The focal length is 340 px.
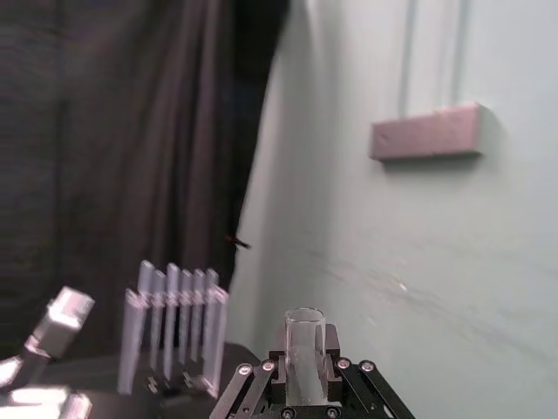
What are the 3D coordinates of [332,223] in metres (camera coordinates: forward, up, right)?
(1.029, -0.026, 0.151)

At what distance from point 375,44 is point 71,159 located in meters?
0.968

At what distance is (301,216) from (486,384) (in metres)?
0.698

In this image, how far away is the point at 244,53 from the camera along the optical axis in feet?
3.918

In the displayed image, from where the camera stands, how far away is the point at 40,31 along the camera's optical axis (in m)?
1.013

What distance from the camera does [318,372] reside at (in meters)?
0.147

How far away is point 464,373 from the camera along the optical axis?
2.179 ft

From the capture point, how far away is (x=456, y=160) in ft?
2.329

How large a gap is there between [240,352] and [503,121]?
736 millimetres

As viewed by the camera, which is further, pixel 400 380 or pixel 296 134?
pixel 296 134

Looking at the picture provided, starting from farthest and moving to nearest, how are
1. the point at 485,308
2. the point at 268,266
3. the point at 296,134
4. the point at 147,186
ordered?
1. the point at 268,266
2. the point at 296,134
3. the point at 147,186
4. the point at 485,308

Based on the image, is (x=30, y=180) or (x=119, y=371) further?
(x=30, y=180)

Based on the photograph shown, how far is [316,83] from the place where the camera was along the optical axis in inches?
44.90

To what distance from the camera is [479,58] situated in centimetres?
68.1

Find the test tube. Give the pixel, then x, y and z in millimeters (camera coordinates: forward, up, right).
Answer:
(305, 347), at (147, -57, 10)

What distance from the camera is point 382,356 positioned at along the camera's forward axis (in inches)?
33.01

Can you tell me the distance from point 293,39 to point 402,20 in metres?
0.528

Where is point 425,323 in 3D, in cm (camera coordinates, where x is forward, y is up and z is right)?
(74.2, -23.5, 31.2)
